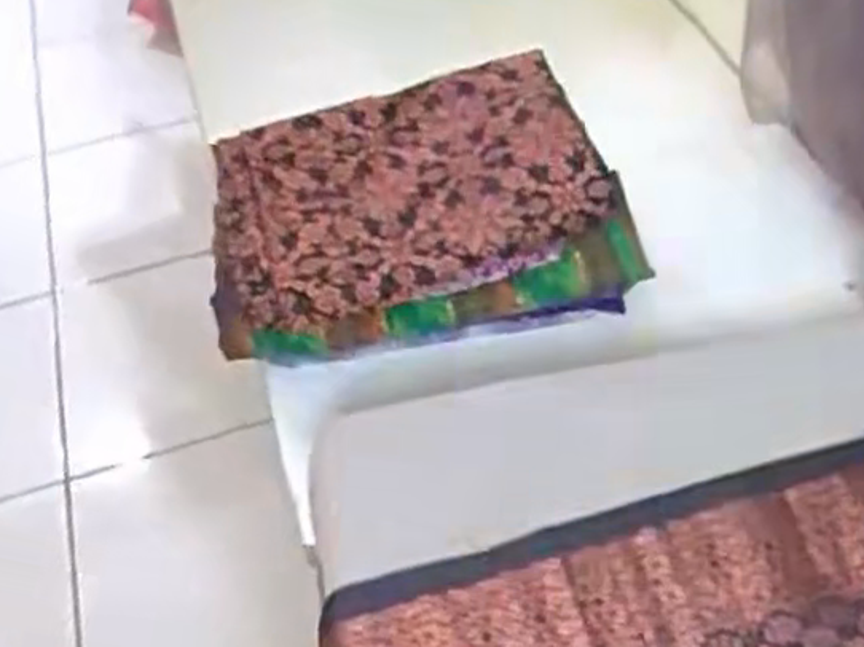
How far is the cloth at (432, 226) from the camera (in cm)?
76.6
